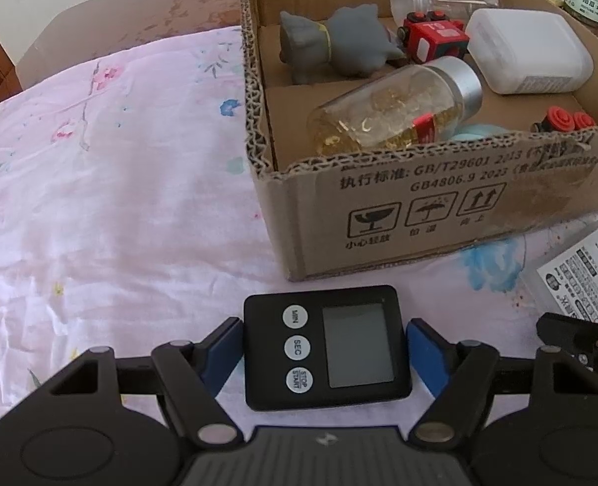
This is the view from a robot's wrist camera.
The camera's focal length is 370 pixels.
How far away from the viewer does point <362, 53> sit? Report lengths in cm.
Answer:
20.3
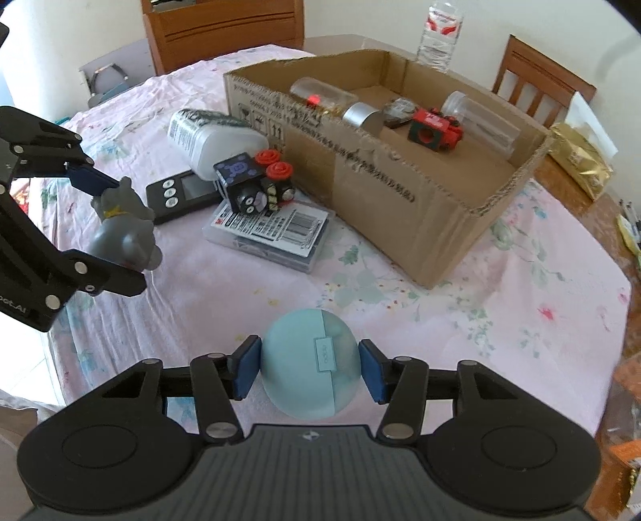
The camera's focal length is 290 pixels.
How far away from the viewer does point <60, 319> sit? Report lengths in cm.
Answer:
16.8
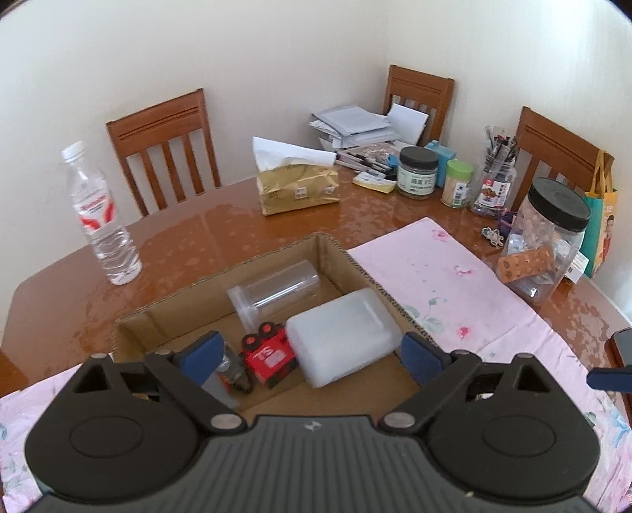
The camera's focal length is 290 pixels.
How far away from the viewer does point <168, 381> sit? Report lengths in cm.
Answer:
7.4
